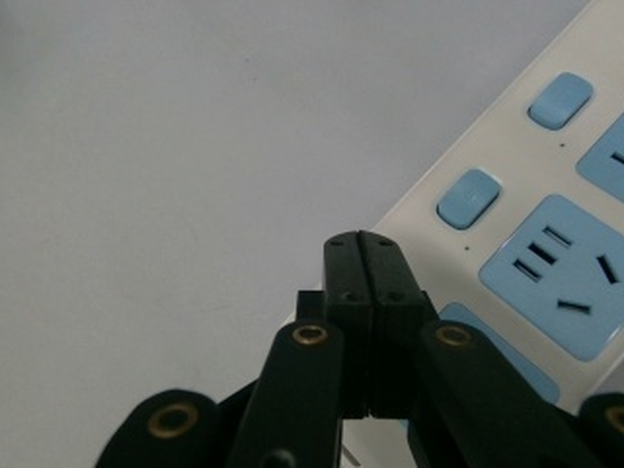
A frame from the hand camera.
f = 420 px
If this photo were printed on clear film and viewed from the front, would the blue switch at (468, 199) be on the right or left of the blue socket at (574, 273)? left
To find the blue switch at (468, 199) in the image after spotting the blue socket at (574, 273), should I look left or right? left
For a loop over y counting up from 0 in top-left-origin pixel coordinates, which is reached first, the blue socket at (574, 273) or the blue switch at (468, 199)? the blue switch
